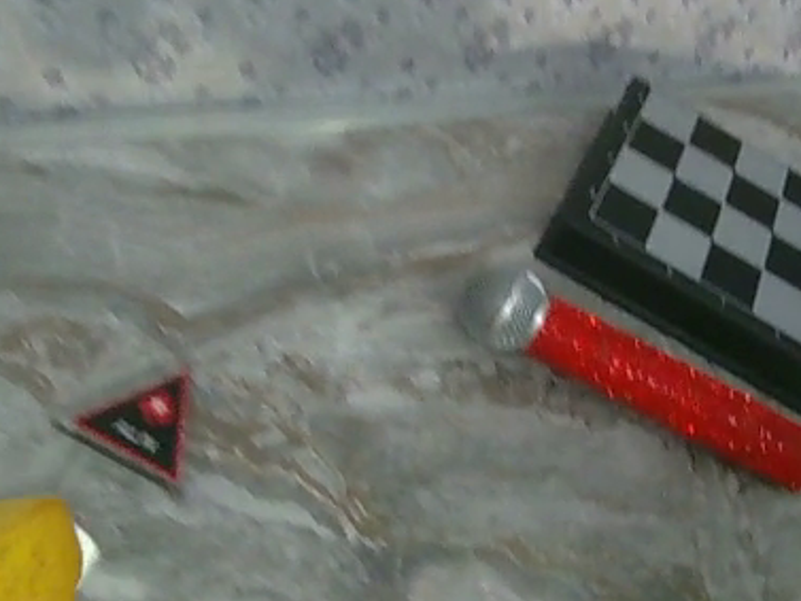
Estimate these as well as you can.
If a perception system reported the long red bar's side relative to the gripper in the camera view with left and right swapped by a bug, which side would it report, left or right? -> left
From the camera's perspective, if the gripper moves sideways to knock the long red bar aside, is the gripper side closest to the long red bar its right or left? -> right
